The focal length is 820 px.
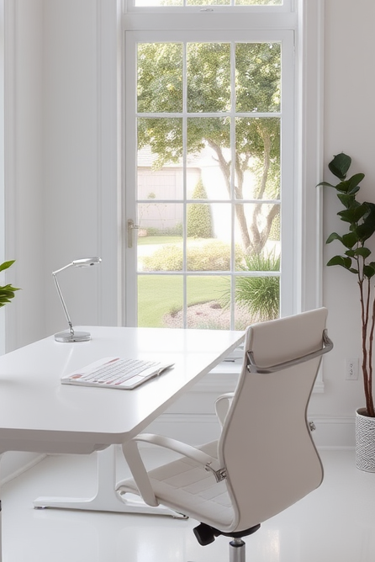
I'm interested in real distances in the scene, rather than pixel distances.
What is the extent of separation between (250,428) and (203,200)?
2.35 meters

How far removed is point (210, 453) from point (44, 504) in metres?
1.28

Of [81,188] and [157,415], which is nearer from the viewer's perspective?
[157,415]

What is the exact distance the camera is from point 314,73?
419 centimetres

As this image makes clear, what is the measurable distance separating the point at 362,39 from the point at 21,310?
223 cm

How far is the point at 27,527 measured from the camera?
11.2ft

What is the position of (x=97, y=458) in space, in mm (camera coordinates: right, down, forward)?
(-430, 839, 4028)

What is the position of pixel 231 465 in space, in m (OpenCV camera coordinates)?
(0.12, 0.49, 2.26)

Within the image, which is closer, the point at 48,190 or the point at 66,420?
the point at 66,420

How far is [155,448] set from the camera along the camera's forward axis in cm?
453

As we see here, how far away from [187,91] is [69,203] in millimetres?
882

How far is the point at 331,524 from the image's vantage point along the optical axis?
11.3 feet

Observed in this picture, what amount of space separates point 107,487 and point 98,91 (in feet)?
6.55

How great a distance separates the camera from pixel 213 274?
4527mm

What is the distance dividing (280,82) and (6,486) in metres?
2.46

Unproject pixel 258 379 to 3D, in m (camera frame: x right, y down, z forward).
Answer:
(0.19, 0.26, 2.26)

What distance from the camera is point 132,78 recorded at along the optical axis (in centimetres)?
443

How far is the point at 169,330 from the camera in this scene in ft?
11.5

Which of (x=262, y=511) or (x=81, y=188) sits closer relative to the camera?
(x=262, y=511)

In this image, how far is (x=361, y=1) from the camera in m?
4.15

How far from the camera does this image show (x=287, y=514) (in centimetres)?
353
